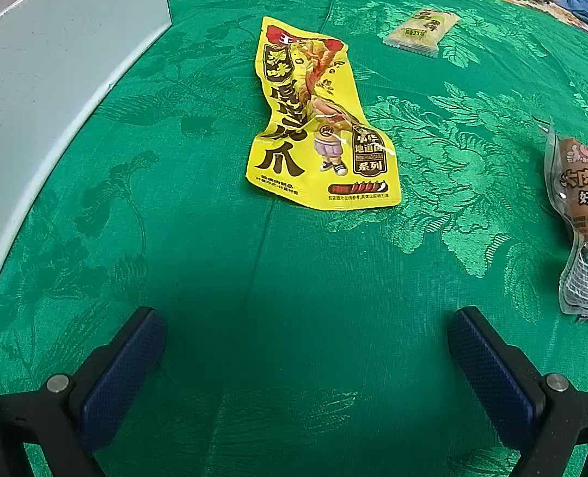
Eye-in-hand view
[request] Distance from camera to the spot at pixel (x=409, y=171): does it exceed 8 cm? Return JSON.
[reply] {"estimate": true}
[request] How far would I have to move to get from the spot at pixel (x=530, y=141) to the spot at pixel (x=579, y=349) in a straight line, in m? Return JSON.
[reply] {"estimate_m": 0.133}
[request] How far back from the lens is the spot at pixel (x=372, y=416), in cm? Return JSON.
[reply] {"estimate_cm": 10.1}
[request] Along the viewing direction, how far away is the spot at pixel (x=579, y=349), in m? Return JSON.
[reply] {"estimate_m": 0.102}
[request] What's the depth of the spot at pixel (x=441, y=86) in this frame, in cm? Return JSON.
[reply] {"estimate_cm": 19.8}
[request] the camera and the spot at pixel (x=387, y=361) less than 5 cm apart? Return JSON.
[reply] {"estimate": false}
